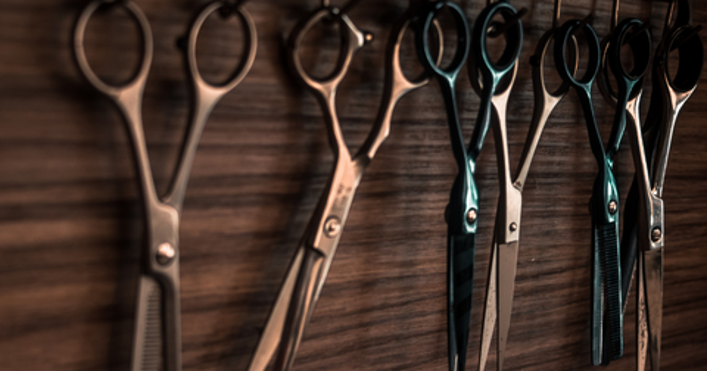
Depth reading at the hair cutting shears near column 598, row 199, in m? I'd say 0.422 m.
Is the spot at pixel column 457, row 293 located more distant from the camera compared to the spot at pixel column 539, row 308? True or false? false
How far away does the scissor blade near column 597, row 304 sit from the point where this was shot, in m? That's 0.431 m.
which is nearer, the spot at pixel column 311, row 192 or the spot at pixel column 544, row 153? The spot at pixel column 311, row 192 is nearer.
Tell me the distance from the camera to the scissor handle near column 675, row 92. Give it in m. Approximately 0.441 m.
